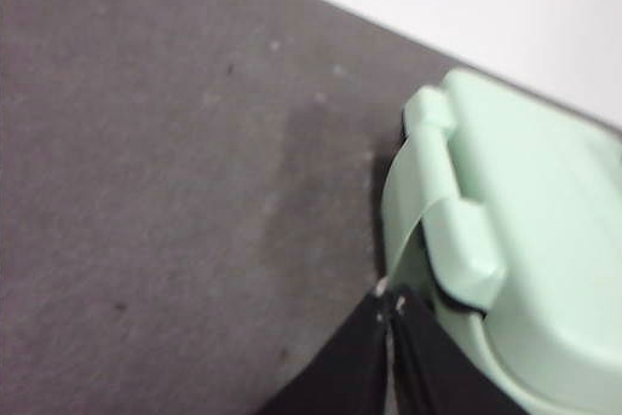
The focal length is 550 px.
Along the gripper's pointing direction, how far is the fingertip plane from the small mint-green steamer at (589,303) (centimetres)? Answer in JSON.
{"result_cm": 9.2}
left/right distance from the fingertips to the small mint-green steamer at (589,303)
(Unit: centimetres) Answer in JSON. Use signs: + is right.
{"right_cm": 8.2}
